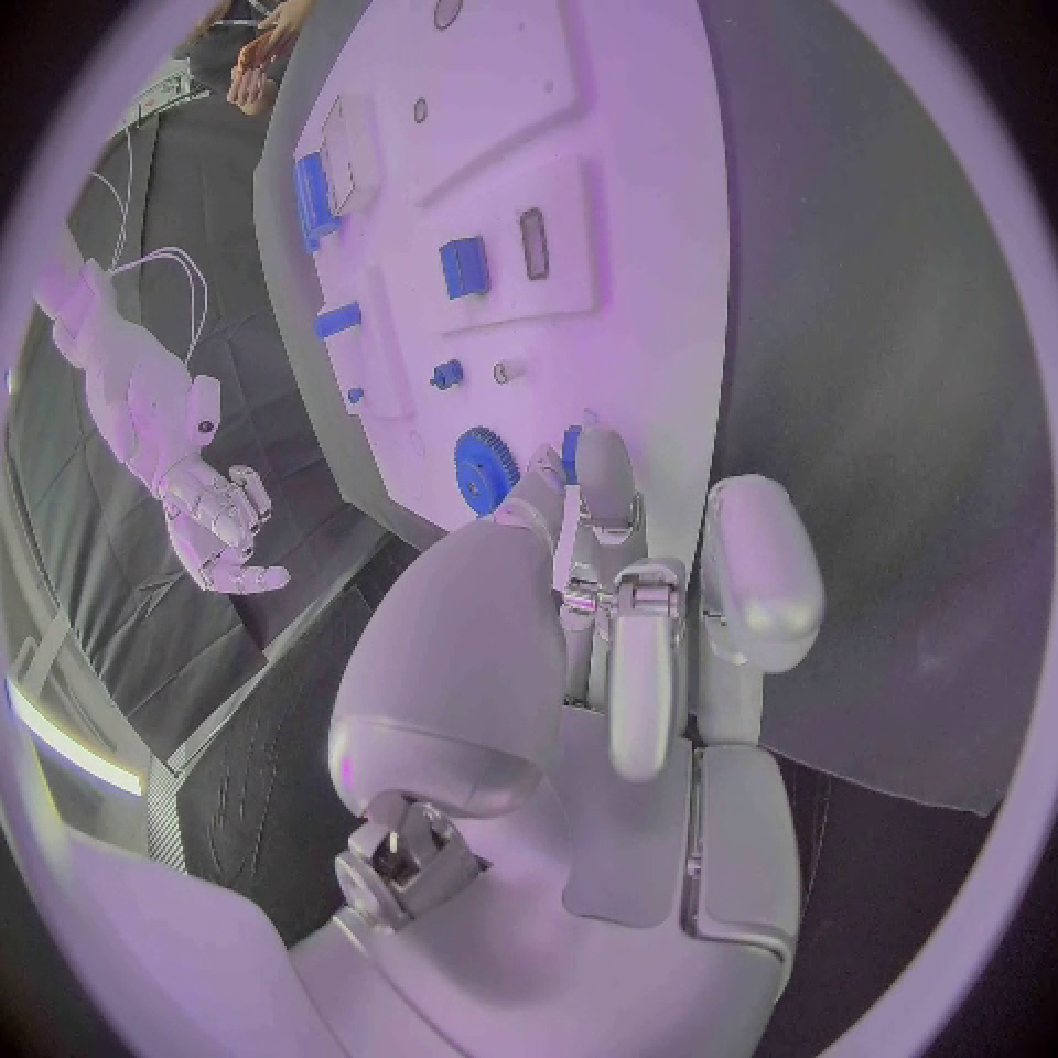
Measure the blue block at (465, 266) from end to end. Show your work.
Real size: about 2.0 cm
Edge pixels: (460, 241), (470, 291)
Size in pixels = sqrt((470 - 460)^2 + (291 - 241)^2) = 51 px
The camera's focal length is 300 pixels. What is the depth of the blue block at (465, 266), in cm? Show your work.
Distance from the camera = focal length * real size / size in pixels = 300 * 2.0 / 51 = 11.8 cm
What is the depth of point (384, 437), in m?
0.297
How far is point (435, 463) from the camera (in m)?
0.254
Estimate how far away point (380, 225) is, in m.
0.159
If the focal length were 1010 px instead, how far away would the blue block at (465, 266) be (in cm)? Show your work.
Distance from the camera = focal length * real size / size in pixels = 1010 * 2.0 / 51 = 39.6 cm
